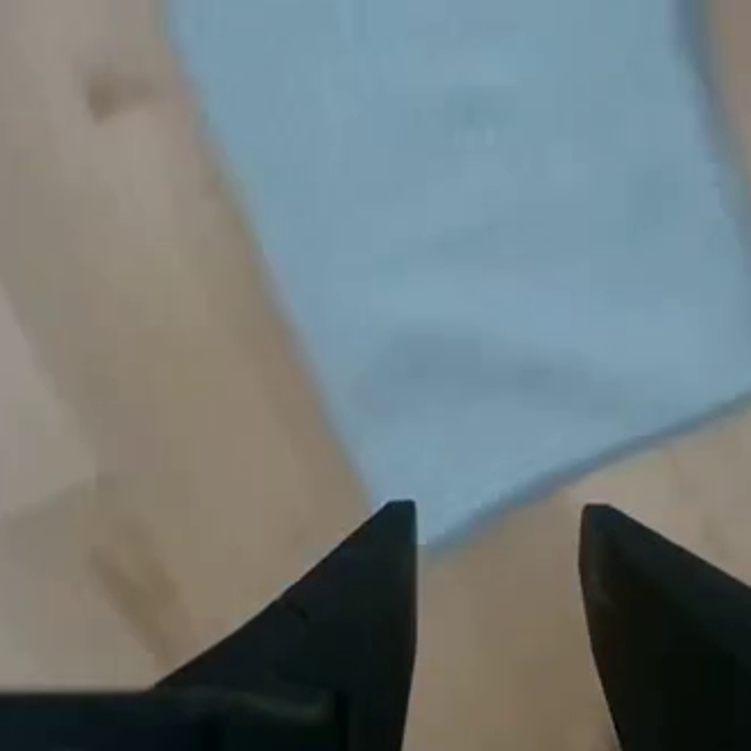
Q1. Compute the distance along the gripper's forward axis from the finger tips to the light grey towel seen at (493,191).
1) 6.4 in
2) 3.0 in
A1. 1)

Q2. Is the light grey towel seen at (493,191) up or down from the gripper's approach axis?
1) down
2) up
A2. 2)

